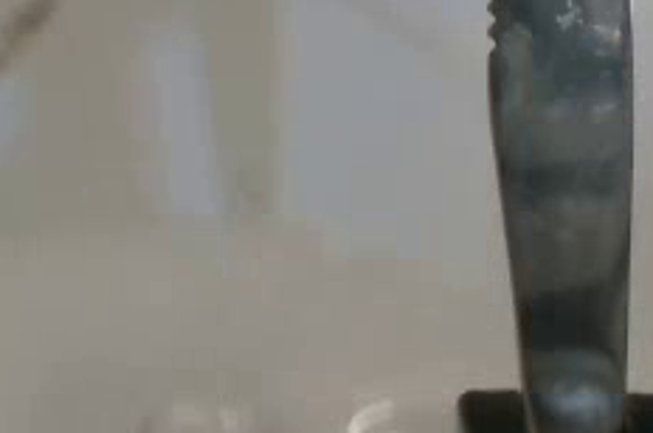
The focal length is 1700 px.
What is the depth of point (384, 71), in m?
0.366
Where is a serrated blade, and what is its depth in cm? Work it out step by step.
Pixel: (558, 71)
Endpoints: (491, 60), (629, 60)
Size in pixels = 629 - 491 = 138 px
True size ~ 1.4 cm
Depth = focal length * true size / size in pixels = 1700 * 1.4 / 138 = 17.2 cm
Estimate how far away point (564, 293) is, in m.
0.175
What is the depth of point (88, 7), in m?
0.368
